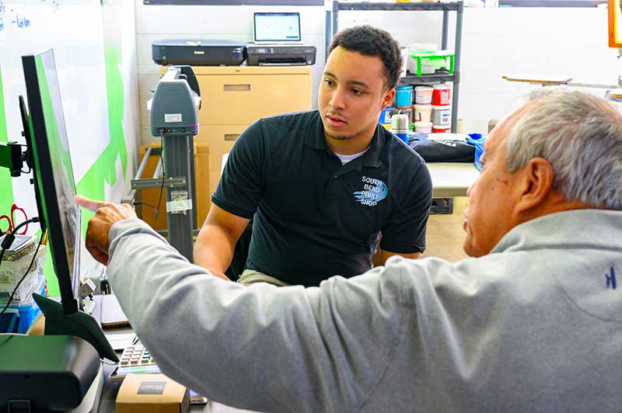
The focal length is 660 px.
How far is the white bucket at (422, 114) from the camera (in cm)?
475.8
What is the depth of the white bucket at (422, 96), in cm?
469.9
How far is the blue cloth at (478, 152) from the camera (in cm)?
299.0
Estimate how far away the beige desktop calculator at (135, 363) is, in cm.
115.4
